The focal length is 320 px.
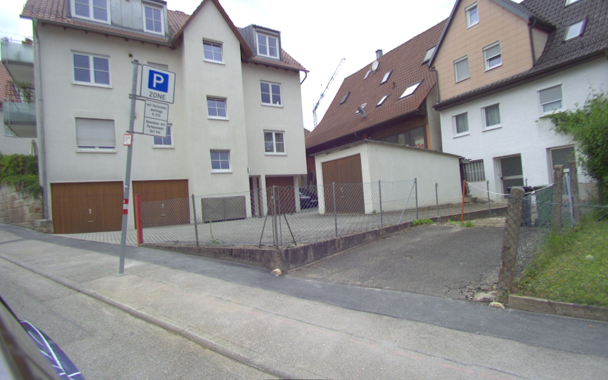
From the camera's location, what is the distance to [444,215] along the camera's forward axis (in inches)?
341

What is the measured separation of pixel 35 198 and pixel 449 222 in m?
14.5

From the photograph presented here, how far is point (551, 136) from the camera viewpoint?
489 inches

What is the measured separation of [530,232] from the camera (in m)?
6.01

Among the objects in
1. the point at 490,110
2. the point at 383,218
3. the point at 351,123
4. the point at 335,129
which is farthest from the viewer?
the point at 335,129

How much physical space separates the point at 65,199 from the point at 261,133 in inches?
373

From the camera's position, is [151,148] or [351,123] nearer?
[151,148]

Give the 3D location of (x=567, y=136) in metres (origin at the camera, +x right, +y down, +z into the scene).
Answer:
(10.19, -1.93, 11.98)

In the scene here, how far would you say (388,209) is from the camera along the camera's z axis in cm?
1109

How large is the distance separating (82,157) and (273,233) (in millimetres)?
10206

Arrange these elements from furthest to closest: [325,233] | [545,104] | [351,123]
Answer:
[351,123], [545,104], [325,233]

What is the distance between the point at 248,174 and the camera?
52.5ft

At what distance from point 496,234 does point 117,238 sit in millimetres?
9698

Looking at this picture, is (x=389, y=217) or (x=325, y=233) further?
(x=389, y=217)

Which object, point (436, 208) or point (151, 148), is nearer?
point (436, 208)

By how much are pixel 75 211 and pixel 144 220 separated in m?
2.61

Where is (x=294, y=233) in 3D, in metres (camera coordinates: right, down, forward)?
(-0.11, 1.00, 7.37)

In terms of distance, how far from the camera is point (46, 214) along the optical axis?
40.2 ft

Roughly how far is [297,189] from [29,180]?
13010 mm

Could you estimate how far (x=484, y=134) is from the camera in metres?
14.7

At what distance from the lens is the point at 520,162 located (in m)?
13.7

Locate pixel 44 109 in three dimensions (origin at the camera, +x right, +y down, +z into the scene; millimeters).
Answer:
(-10102, -3062, 12505)

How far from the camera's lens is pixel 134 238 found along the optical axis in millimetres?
9234
